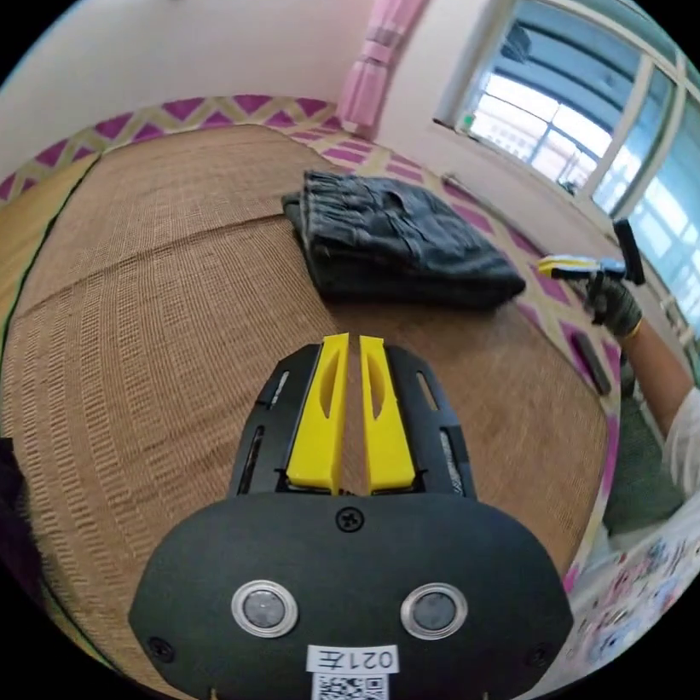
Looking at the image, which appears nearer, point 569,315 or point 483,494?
point 483,494

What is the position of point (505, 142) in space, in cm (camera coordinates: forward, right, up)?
(86.0, 88.1, 116.5)

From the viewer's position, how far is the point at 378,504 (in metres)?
0.053

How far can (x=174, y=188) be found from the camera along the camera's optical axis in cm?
45.3

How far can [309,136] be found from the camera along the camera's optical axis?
1.022m

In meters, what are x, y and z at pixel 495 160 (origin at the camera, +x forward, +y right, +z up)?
(0.853, 0.752, 0.967)

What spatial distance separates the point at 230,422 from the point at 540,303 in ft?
2.615

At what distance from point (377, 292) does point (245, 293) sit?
19.7cm

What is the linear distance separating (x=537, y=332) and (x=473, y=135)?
1.271m

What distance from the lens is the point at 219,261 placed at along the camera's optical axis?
1.139 ft

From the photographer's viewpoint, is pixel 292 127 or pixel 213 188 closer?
pixel 213 188

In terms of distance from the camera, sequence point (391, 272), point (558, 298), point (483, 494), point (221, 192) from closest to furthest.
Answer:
point (483, 494) → point (391, 272) → point (221, 192) → point (558, 298)

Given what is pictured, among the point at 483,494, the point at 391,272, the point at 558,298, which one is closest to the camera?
the point at 483,494

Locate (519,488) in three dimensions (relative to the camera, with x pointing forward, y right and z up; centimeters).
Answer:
(25.3, 23.4, -19.9)

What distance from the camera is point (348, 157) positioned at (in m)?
0.891

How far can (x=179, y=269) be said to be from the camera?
0.318 metres

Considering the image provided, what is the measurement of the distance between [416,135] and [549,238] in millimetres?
992

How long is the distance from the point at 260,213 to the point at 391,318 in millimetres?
368

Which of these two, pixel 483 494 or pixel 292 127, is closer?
pixel 483 494

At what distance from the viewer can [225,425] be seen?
0.228 meters

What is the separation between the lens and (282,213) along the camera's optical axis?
46.4 cm

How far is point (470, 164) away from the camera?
3.132 ft

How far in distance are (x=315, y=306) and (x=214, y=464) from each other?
24.0 cm
